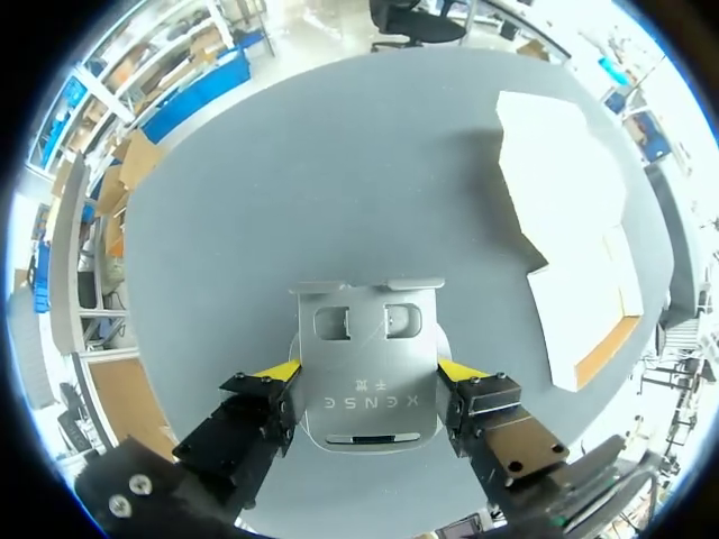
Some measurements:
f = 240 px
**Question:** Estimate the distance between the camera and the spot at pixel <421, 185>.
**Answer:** 23.3 centimeters.

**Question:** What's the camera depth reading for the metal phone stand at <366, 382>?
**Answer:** 9.9 centimeters.

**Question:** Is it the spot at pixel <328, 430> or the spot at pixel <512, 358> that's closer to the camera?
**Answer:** The spot at pixel <328, 430>.

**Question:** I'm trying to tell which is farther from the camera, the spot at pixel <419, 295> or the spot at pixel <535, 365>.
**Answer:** The spot at pixel <535, 365>.

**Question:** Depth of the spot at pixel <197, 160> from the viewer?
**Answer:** 24.8 centimeters.

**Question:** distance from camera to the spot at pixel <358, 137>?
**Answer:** 24.2 centimeters.

